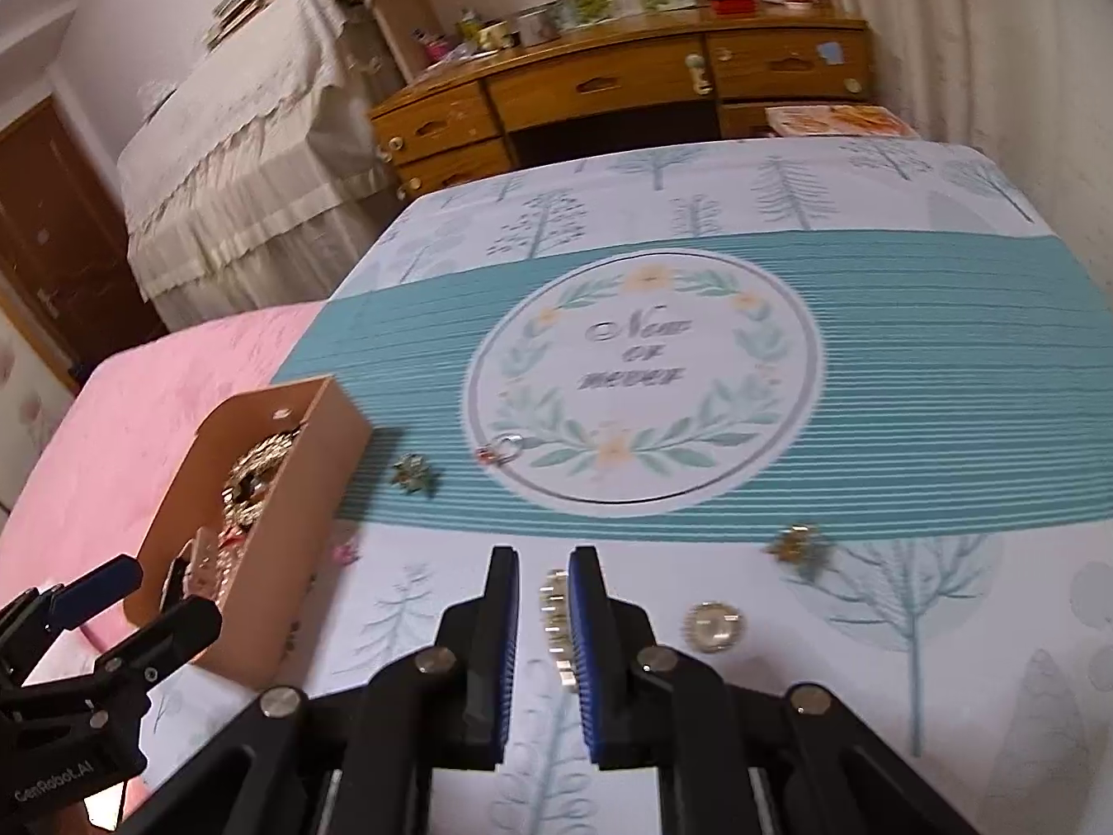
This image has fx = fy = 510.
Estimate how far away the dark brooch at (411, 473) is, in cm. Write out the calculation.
Real size: about 2.7 cm
Endpoints: (389, 470), (440, 478)
Apparent size = sqrt((440 - 389)^2 + (478 - 470)^2) = 52 px
Depth = focal length * real size / apparent size = 510 * 2.7 / 52 = 26.5 cm
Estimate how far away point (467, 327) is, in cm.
34.4
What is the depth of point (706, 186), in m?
0.37
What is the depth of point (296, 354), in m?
0.42
